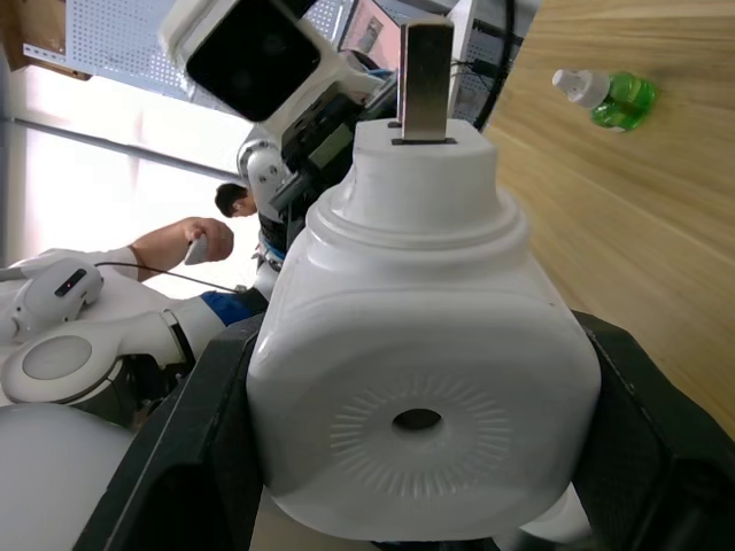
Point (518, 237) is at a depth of seven centimetres.
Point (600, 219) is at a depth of thirty-nine centimetres.
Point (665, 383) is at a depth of six centimetres.
